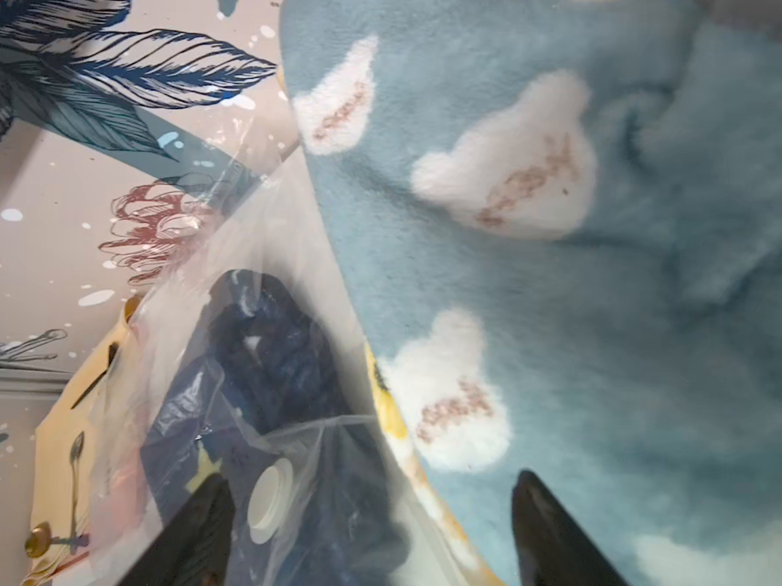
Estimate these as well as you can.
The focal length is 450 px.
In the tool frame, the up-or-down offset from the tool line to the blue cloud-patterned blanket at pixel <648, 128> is 0.054 metres up.
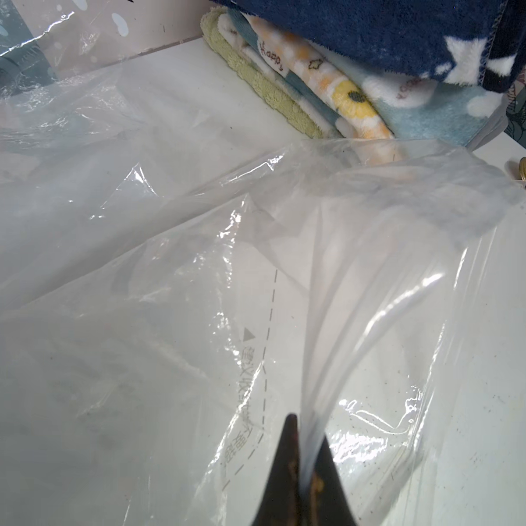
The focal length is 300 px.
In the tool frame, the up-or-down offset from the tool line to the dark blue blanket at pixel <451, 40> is 0.125 metres up.
